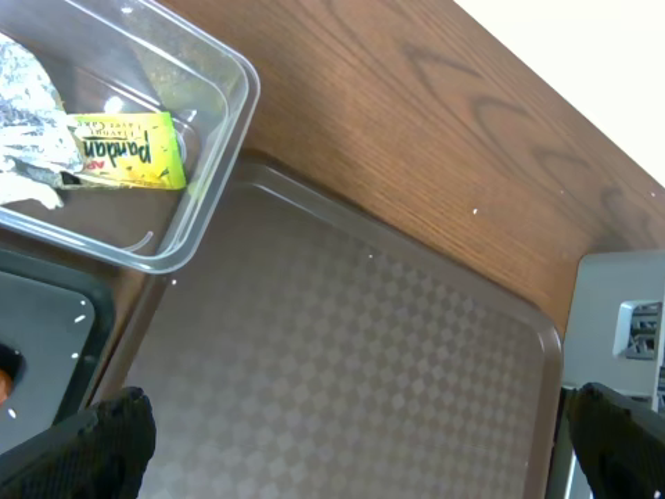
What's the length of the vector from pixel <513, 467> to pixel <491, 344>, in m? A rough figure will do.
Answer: About 0.12 meters.
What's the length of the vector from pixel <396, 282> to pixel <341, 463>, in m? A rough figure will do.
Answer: About 0.16 meters.
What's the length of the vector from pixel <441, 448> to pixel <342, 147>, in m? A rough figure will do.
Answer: About 0.28 meters.
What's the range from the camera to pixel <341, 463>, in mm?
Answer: About 351 millimeters.
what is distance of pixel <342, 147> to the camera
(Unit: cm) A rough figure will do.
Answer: About 40 centimeters.
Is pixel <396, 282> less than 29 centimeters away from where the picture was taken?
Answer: No.
